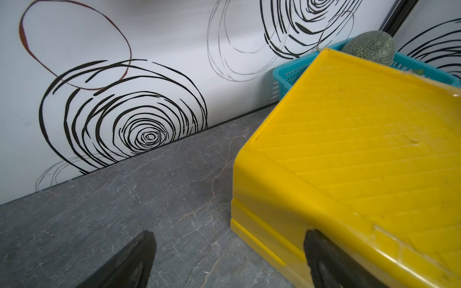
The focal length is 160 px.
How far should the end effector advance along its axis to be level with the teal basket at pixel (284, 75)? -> 371 mm.
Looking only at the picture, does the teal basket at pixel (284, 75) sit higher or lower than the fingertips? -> Higher.
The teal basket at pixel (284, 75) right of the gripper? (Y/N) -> Y.
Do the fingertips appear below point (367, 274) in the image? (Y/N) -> N.
